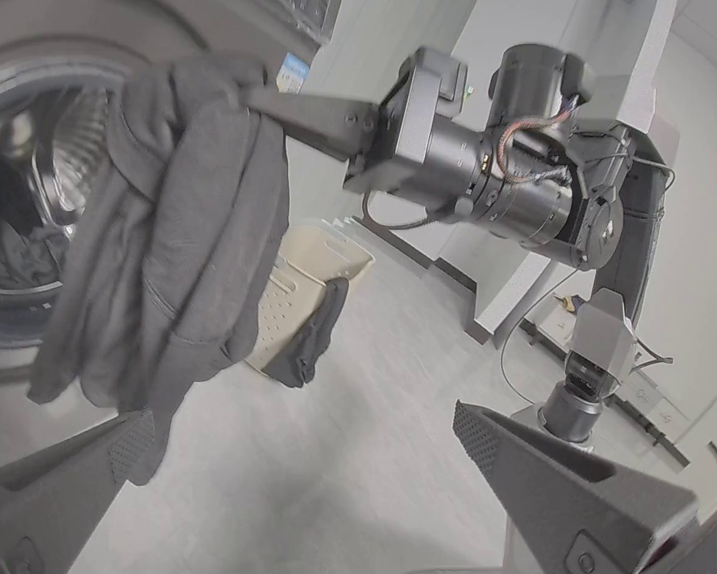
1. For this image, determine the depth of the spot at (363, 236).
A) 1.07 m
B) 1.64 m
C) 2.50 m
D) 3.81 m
C)
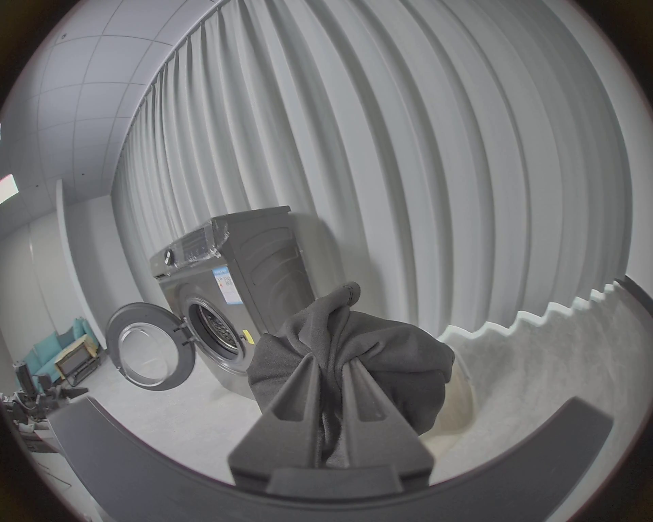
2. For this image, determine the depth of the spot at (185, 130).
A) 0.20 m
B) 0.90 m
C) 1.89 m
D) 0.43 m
B)
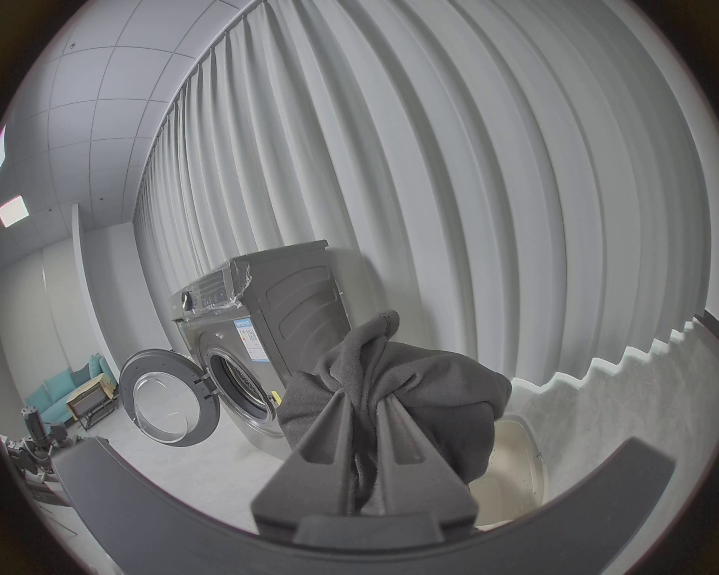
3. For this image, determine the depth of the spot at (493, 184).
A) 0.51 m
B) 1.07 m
A)
